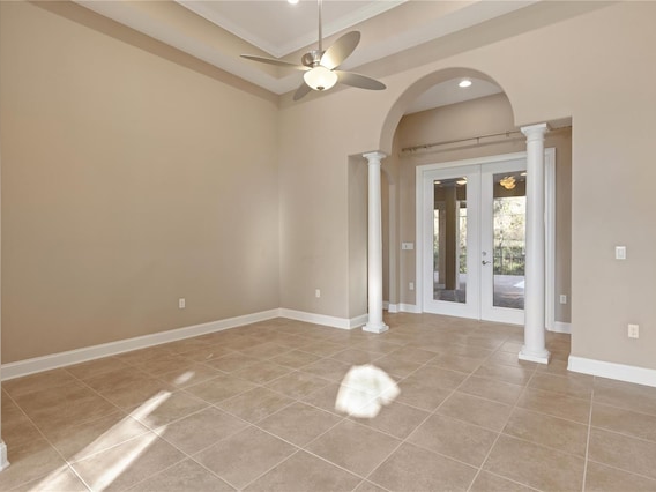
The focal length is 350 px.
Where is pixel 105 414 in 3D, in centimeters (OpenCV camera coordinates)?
(-165, 125, 263)

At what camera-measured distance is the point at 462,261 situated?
5.76 metres

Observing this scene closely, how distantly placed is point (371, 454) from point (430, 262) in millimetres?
4360

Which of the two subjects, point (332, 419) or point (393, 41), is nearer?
point (332, 419)

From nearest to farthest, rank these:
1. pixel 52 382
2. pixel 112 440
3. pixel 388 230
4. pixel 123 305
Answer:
1. pixel 112 440
2. pixel 52 382
3. pixel 123 305
4. pixel 388 230

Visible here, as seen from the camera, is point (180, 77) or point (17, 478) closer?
point (17, 478)

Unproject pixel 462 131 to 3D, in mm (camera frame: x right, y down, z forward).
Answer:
(2197, -1874, 5674)

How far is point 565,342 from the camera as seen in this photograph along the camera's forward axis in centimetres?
429

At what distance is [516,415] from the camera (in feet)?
8.32

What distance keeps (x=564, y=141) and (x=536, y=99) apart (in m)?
1.71

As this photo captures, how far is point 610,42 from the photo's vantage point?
314cm

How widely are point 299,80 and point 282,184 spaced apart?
1.62 m

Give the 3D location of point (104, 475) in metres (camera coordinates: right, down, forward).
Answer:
(-1.22, 1.25, 1.94)

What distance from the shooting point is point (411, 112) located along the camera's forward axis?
6.24m

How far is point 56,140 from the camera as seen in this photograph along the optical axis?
3597mm

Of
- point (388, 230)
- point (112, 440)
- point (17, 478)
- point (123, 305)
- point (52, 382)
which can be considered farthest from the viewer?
point (388, 230)

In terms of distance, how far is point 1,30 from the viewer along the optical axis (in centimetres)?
325

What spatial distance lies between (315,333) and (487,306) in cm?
278

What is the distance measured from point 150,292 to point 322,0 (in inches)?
159

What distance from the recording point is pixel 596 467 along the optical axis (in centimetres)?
195

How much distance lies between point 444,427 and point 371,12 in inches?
176

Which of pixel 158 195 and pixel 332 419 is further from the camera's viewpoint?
pixel 158 195

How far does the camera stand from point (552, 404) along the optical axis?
269 cm
